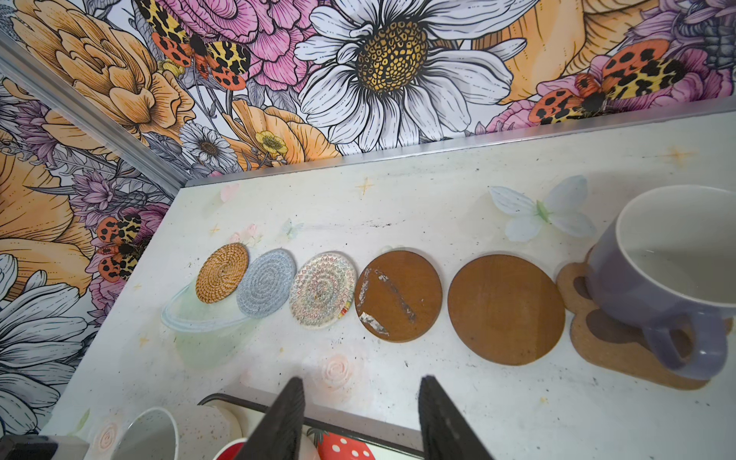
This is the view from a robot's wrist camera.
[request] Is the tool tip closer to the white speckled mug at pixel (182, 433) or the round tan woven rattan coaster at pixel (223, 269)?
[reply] The white speckled mug
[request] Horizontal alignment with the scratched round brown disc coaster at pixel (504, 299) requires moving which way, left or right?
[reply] Right
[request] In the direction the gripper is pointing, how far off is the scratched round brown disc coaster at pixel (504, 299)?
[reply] 0.157 meters
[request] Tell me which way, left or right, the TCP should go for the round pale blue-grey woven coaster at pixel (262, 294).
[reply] Left
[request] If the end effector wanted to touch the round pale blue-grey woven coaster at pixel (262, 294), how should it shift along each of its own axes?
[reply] 0.150 meters left, 0.160 meters down and 0.266 meters forward
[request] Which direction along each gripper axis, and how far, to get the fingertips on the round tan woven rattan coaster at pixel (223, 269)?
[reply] 0.241 meters left, 0.159 meters down and 0.335 meters forward
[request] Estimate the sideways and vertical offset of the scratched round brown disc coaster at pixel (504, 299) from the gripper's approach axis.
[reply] 0.156 meters right and 0.086 meters down
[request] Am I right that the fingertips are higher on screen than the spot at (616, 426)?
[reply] Yes
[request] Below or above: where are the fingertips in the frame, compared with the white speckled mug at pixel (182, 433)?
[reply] Above
